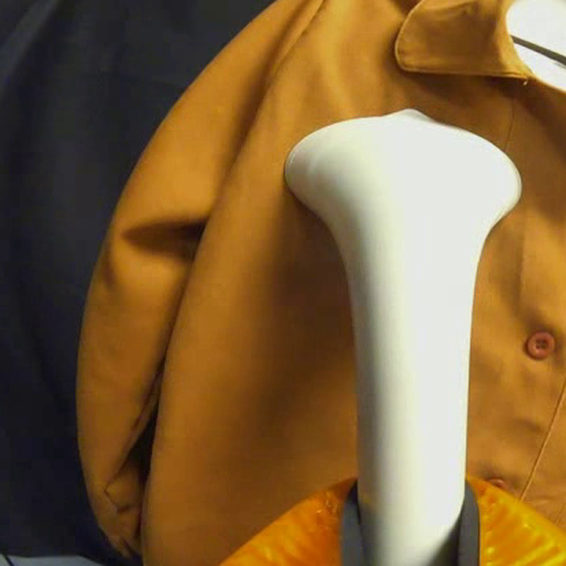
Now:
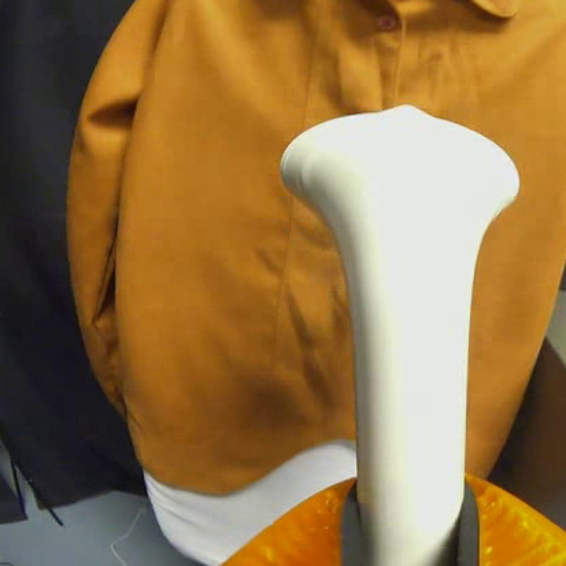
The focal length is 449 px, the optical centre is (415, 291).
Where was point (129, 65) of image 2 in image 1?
[202, 146]
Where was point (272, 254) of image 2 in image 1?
hidden
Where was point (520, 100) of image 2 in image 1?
out of view
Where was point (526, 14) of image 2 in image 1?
out of view
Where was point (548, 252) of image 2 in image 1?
out of view
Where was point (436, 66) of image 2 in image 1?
out of view
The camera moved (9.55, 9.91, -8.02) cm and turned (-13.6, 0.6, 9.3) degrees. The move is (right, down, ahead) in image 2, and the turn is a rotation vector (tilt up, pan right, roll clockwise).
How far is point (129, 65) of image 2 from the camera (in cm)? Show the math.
Match in image 1: (202, 146)
Lens distortion: too large to triangulate
Depth ≈ 25.4 cm
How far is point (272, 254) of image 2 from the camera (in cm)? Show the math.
Match in image 1: hidden, so can't triangulate
Depth ≈ 31.8 cm
